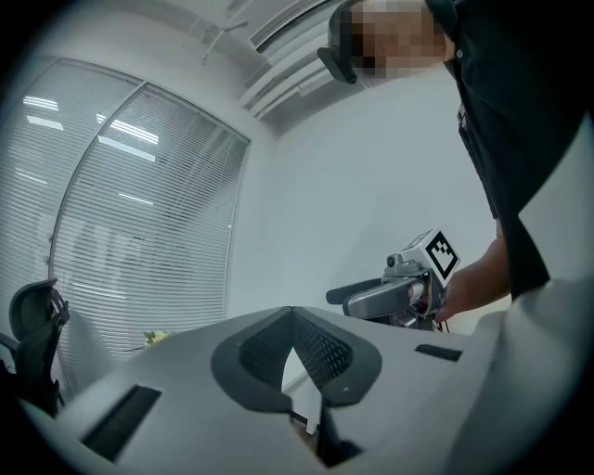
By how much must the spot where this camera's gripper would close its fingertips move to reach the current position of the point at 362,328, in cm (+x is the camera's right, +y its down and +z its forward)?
(2.8, -0.3, -4.5)

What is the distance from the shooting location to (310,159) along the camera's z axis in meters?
1.148

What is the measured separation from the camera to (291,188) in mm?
1177

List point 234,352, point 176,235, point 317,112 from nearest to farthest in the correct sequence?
point 234,352
point 176,235
point 317,112

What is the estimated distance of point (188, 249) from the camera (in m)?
0.764

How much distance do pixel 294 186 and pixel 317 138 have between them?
21.80 inches

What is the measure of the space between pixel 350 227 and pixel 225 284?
93.4cm

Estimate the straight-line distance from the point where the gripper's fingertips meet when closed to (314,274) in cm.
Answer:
79.8

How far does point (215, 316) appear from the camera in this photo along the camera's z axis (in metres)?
0.808

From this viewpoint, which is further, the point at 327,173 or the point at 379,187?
the point at 327,173

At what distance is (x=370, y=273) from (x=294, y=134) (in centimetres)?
161.5

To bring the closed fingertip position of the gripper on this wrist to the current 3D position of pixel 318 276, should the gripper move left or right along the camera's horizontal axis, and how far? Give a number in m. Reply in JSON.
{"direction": "right", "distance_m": 0.131}

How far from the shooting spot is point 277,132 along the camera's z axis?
5.396 ft

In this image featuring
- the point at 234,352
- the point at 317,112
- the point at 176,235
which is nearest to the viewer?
the point at 234,352

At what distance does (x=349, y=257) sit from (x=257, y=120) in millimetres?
1855

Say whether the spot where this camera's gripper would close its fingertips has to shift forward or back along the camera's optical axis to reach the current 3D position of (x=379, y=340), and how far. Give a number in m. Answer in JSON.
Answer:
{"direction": "back", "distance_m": 0.059}

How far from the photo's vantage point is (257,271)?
3.680ft

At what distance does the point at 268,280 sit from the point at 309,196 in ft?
2.412

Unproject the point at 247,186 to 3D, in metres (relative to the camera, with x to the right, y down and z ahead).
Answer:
(-0.443, -0.456, 1.176)

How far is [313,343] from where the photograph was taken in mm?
76

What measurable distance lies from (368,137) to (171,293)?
1.732m

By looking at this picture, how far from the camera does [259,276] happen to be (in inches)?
44.29

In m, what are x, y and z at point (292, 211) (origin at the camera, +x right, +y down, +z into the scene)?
(-0.031, -0.205, 1.101)

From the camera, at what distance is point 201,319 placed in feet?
2.401

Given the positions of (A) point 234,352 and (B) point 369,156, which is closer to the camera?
(A) point 234,352

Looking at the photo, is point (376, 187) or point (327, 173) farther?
point (327, 173)

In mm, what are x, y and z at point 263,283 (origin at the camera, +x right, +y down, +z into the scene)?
(-274, 374, 1093)
